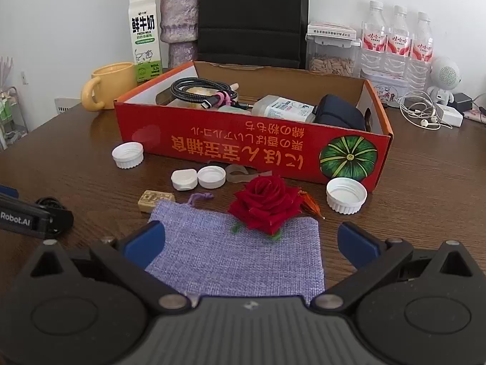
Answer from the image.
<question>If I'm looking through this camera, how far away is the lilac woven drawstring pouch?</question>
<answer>19.3cm.</answer>
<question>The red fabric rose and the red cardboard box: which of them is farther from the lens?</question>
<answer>The red cardboard box.</answer>
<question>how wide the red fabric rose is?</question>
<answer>4.6cm.</answer>
